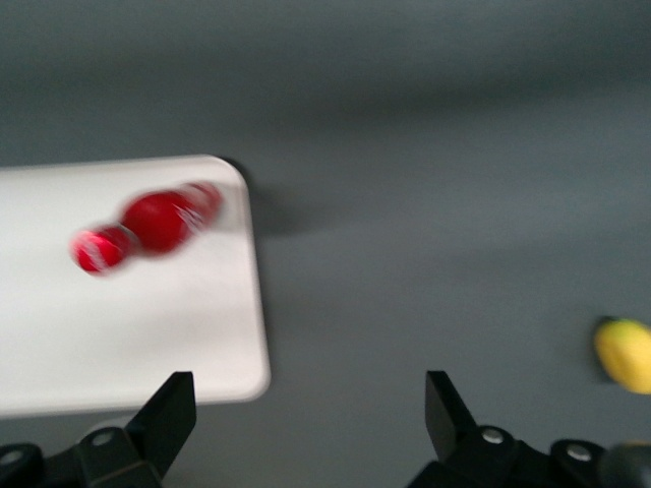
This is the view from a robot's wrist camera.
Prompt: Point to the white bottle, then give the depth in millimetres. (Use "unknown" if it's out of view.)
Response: unknown

Prompt: Find the coke bottle and give the pixel. (Use "unknown" if it's out of view.)
Response: (149, 226)

